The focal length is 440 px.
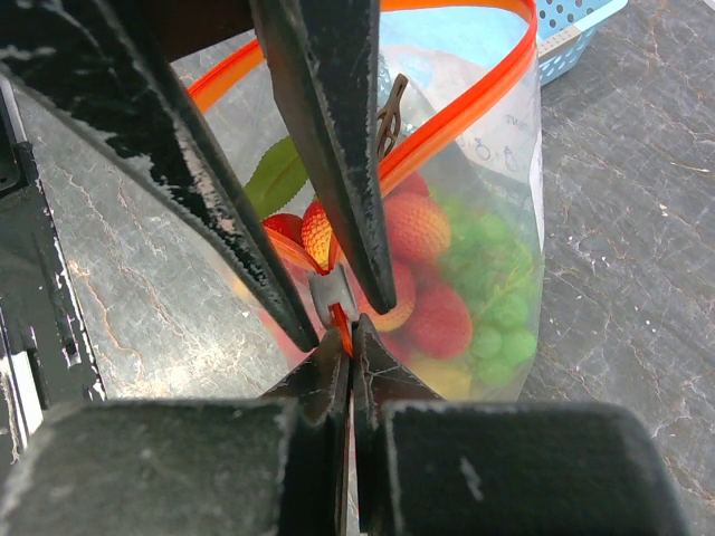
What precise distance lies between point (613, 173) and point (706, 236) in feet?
0.302

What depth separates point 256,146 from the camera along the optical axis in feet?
1.368

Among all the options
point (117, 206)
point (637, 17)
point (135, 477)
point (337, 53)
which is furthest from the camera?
point (637, 17)

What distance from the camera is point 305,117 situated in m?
0.077

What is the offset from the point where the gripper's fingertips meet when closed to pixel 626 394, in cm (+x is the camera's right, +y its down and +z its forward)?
(20.7, 7.9, 18.0)

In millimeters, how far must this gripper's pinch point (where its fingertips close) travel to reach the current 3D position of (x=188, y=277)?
265

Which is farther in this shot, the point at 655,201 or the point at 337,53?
the point at 655,201

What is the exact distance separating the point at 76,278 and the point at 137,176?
14.78 inches

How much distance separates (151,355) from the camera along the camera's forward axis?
350 millimetres

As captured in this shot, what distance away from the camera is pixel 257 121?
1.403 feet

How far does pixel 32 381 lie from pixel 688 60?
675 millimetres

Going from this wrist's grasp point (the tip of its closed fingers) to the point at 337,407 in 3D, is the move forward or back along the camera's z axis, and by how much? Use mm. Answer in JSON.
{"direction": "back", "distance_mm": 72}

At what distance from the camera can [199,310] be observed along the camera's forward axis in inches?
14.24

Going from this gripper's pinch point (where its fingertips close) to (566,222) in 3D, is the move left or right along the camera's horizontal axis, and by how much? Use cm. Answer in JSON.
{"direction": "right", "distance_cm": 18.6}

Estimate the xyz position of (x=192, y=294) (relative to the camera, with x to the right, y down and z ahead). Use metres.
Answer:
(-0.139, 0.021, 0.367)

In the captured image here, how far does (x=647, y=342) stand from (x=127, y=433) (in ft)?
1.309

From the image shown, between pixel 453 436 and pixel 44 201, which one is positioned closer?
pixel 453 436

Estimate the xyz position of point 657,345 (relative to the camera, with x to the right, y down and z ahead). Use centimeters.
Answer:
(23.8, 6.0, 34.2)

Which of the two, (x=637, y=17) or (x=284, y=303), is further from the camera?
(x=637, y=17)

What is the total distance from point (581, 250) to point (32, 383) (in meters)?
0.464

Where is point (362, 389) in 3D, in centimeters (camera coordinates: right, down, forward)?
(0.1, 2.4, 8.6)

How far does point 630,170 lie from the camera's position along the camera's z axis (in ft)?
1.304

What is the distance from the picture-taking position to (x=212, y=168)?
0.226ft

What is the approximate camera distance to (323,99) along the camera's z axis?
0.229 feet

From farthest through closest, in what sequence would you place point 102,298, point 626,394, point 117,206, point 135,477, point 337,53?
point 117,206 → point 102,298 → point 626,394 → point 337,53 → point 135,477

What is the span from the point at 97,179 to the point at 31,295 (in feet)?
0.393

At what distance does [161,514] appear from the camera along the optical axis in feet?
0.096
